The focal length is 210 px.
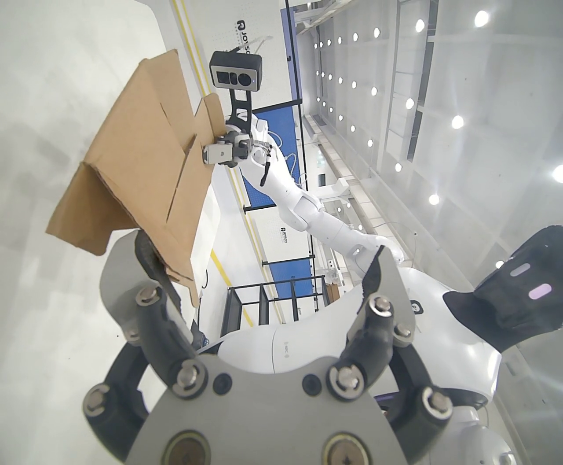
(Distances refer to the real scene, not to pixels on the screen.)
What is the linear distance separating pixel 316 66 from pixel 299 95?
4630mm

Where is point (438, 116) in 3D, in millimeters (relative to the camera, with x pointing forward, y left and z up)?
(3375, -2872, 2036)

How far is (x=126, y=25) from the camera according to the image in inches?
13.73

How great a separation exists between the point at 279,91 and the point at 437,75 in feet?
9.420

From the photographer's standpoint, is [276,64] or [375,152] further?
[375,152]

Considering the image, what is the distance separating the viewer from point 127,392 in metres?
0.065

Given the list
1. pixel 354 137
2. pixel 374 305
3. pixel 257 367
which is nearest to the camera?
pixel 374 305

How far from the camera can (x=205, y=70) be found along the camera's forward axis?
7.936 feet

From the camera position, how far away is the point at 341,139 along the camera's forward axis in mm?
6415

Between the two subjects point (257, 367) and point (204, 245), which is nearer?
point (257, 367)

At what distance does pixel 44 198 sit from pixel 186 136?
0.164 metres

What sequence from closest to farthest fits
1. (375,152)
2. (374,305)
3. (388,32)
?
(374,305) → (388,32) → (375,152)

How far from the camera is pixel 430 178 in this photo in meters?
3.813

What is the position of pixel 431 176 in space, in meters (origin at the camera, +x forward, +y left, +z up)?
(3.789, -3.028, 1.106)

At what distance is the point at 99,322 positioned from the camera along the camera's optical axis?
0.249m

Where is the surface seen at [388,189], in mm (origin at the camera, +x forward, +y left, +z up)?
(4944, -2850, 1111)

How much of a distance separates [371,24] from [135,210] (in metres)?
6.559

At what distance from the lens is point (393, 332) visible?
7.5cm

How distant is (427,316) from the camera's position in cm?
38.6

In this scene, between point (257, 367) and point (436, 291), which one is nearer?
point (436, 291)

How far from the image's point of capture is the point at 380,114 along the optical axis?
15.428 feet

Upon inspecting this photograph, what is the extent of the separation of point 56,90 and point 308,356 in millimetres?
625

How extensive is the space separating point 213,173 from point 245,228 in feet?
4.185
